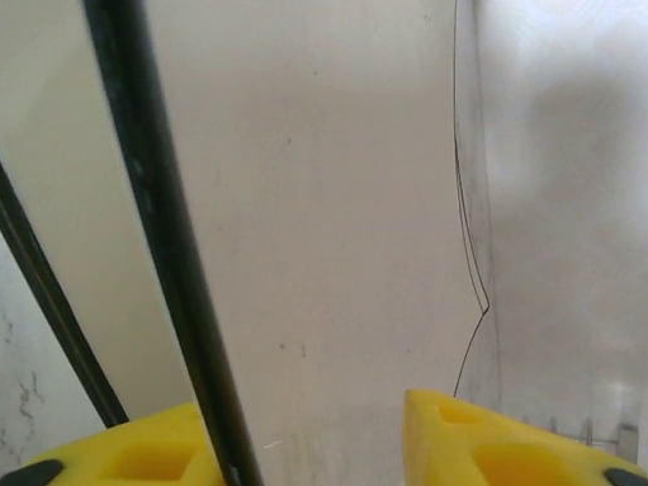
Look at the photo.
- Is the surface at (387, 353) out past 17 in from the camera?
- Nope.
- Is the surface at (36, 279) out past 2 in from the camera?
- Yep.
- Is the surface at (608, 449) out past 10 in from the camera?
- Yep.
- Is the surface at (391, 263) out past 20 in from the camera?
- Nope.
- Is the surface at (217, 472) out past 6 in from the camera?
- Nope.
